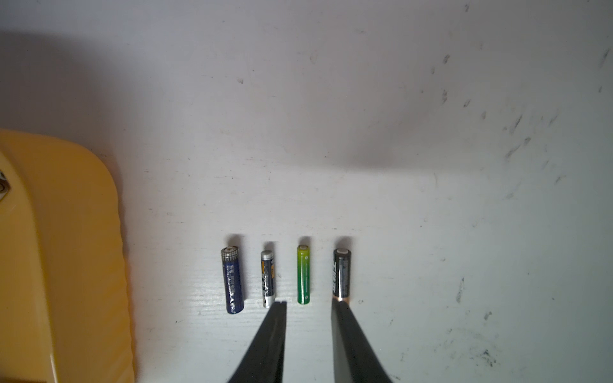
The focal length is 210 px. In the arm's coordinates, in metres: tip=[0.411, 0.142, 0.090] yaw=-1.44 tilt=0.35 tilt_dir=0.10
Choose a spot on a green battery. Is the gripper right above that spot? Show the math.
Green battery: at (303, 249)
Going straight down, the gripper lands at: (306, 250)
Gap right in the picture: about -0.002 m
Gap up in the picture: about 0.000 m
Picture right, in the arm's axes = (cos(yaw), sin(yaw)) = (cos(-1.44), sin(-1.44)) = (0.130, -0.991)
Picture up, in the arm's axes = (-sin(yaw), cos(yaw)) = (0.991, 0.130)
Move = gap right * picture right + gap up * picture up = -0.002 * (0.130, -0.991) + 0.000 * (0.991, 0.130) = (0.000, 0.002) m
Goal = tip + move = (0.411, 0.142) + (0.000, 0.002) = (0.411, 0.144) m
Distance to move = sqrt(0.000^2 + 0.002^2) = 0.002 m
Lined up (within 0.02 m)? 0.002 < 0.02, so yes
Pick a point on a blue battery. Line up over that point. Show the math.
Blue battery: at (235, 304)
Going straight down, the gripper lands at: (306, 250)
Gap right in the picture: about -0.054 m
Gap up in the picture: about -0.039 m
Picture right, in the arm's axes = (cos(yaw), sin(yaw)) = (cos(-1.44), sin(-1.44)) = (0.130, -0.991)
Picture up, in the arm's axes = (-sin(yaw), cos(yaw)) = (0.991, 0.130)
Move = gap right * picture right + gap up * picture up = -0.054 * (0.130, -0.991) + (-0.039) * (0.991, 0.130) = (-0.046, 0.048) m
Goal = tip + move = (0.411, 0.142) + (-0.046, 0.048) = (0.365, 0.190) m
Distance to move = sqrt((-0.046)^2 + 0.048^2) = 0.066 m
Lined up before the move (within 0.02 m)? 0.066 >= 0.02, so no
